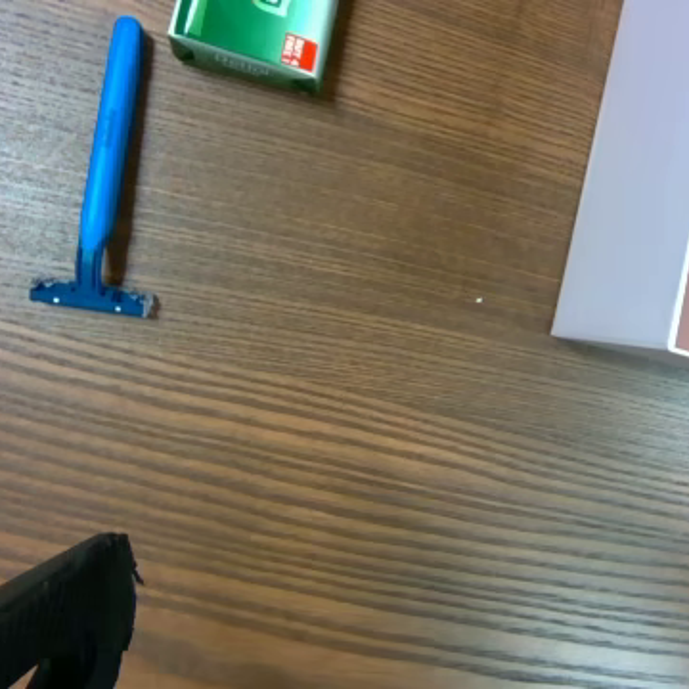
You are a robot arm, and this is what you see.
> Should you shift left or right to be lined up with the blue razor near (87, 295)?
left
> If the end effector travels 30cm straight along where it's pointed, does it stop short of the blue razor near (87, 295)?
nope
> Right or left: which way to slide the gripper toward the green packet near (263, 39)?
left
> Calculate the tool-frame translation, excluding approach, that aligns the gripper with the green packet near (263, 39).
left by 0.064m and up by 0.073m
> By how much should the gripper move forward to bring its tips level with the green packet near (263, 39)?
around 0.188m
